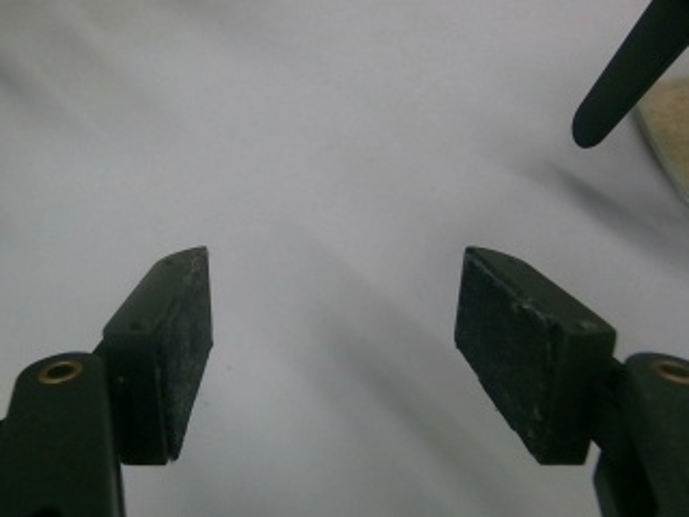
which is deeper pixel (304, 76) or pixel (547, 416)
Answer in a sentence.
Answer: Pixel (304, 76) lies farther out.
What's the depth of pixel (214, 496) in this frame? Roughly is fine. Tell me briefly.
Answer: Somewhere near 14cm.
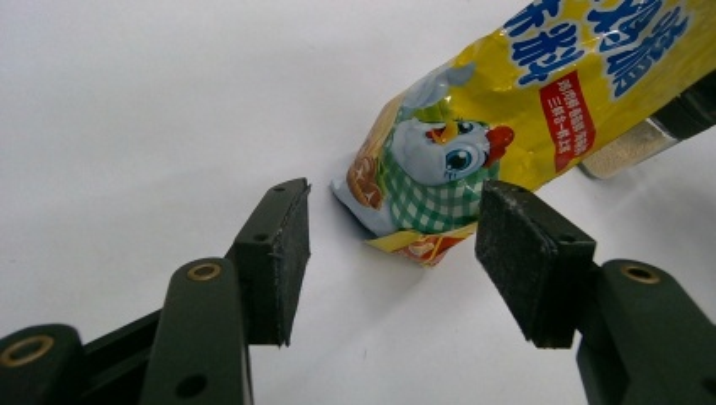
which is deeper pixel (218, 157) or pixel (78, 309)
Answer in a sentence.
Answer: Pixel (218, 157) lies farther out.
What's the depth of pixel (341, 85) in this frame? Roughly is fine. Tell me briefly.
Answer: Somewhere near 24cm.
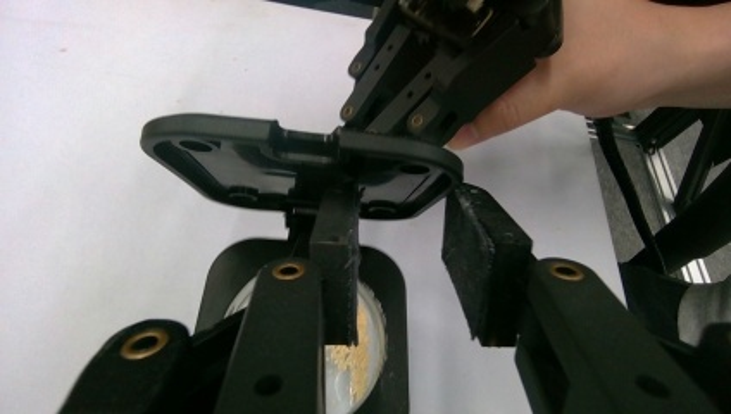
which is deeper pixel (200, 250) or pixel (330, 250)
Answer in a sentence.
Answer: Pixel (200, 250) lies farther out.
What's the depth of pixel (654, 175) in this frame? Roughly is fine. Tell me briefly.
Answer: Somewhere near 122cm.
